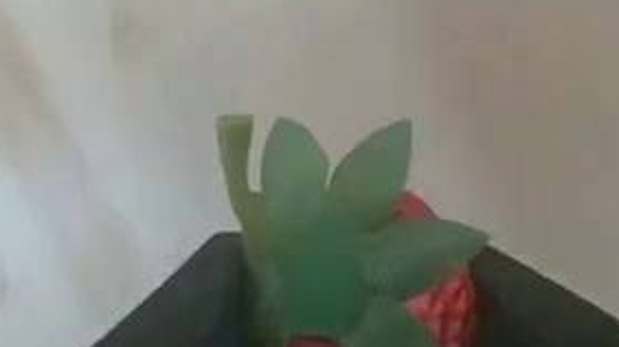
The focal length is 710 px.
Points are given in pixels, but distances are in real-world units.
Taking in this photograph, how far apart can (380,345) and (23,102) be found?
0.129 metres

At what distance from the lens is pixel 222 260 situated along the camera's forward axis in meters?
0.093

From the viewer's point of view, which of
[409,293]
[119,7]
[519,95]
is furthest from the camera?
[119,7]

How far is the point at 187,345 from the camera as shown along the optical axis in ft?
0.227

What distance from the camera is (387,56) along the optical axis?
0.478 feet

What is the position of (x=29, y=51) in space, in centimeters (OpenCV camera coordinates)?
(-7.0, -3.0, 17.4)

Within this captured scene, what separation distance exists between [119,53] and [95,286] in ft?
0.212

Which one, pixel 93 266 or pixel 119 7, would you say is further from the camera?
pixel 93 266

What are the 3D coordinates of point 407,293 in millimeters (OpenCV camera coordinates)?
(12, 15, 88)

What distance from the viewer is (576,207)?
0.143 m

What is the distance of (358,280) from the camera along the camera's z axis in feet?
0.290

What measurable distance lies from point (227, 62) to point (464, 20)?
2.05 inches

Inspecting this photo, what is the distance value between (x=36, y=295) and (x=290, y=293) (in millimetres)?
133

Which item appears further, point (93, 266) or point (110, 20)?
point (93, 266)

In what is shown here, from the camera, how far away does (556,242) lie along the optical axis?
0.480ft

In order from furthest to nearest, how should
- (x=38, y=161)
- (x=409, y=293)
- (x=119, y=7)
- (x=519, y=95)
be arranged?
(x=38, y=161) → (x=119, y=7) → (x=519, y=95) → (x=409, y=293)

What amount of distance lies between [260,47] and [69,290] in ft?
0.296

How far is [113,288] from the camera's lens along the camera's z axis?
0.188 meters

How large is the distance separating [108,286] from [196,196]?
0.132 ft

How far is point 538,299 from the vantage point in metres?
0.082

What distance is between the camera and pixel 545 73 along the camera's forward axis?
0.137m

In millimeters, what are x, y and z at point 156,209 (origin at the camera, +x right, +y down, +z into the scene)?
(-38, 9, 176)

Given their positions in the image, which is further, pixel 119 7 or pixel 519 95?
pixel 119 7
